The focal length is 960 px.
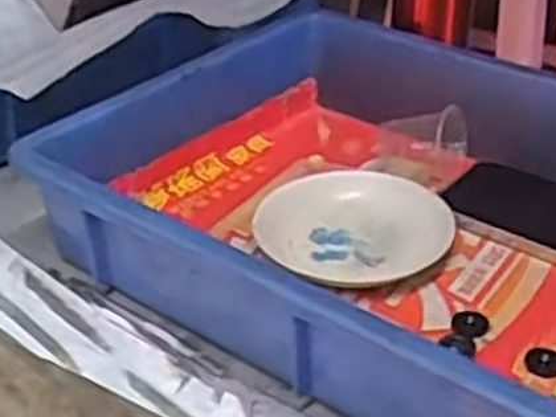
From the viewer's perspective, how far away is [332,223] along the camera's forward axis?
59.1 cm

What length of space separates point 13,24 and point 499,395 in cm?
44.5

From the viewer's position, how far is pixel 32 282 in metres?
0.557

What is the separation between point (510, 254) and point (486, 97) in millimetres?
118

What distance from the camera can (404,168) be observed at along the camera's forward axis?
648mm

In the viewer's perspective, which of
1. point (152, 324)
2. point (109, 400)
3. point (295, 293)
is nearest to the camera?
point (295, 293)

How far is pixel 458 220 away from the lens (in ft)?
1.927

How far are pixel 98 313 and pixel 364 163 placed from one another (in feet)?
0.715

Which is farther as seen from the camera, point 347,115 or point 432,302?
point 347,115

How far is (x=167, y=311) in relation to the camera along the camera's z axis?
532 millimetres

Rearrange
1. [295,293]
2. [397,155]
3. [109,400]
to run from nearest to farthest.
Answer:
1. [295,293]
2. [109,400]
3. [397,155]

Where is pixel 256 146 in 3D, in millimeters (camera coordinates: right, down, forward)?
(-15, -44, 682)

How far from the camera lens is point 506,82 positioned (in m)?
0.615

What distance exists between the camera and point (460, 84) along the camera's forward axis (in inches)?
25.20

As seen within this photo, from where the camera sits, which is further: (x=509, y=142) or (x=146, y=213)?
(x=509, y=142)

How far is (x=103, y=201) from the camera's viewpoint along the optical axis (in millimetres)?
493

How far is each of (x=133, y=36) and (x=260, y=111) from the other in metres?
0.109

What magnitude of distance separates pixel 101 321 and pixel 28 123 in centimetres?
17.7

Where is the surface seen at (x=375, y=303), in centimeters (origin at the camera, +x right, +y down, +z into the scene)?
(5.4, 5.3, 53.1)

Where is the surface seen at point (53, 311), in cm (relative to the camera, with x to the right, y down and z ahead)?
(-12.6, 5.8, 54.0)

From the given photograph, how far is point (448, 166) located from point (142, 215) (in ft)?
0.787

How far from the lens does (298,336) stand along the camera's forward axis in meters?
0.443

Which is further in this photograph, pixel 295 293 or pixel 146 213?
pixel 146 213
